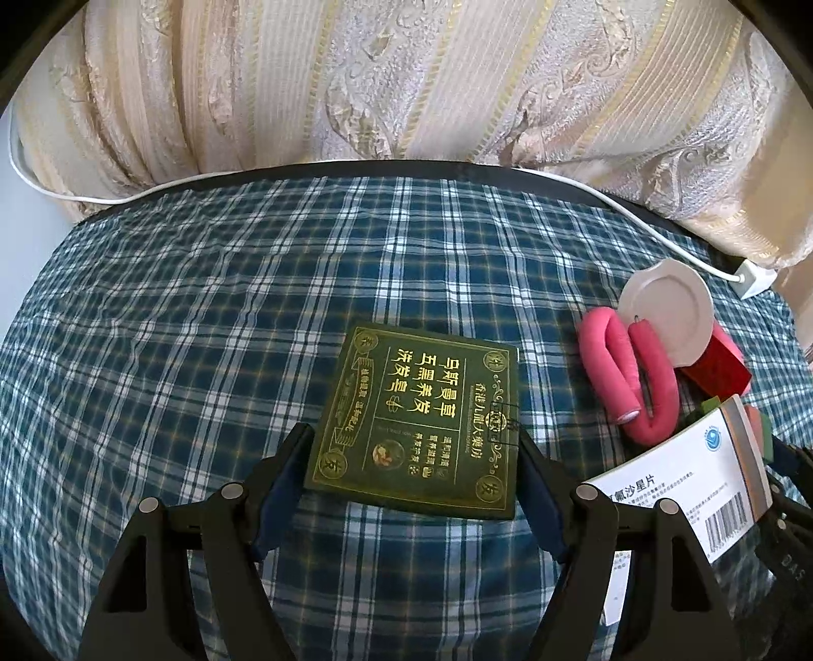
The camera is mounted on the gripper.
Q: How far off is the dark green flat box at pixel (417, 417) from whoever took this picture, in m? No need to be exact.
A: 0.10 meters
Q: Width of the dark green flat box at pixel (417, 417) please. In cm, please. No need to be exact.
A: 6 centimeters
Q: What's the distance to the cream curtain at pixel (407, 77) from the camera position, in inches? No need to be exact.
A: 8 inches
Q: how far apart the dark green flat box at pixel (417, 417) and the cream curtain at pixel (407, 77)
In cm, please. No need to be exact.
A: 27 centimeters
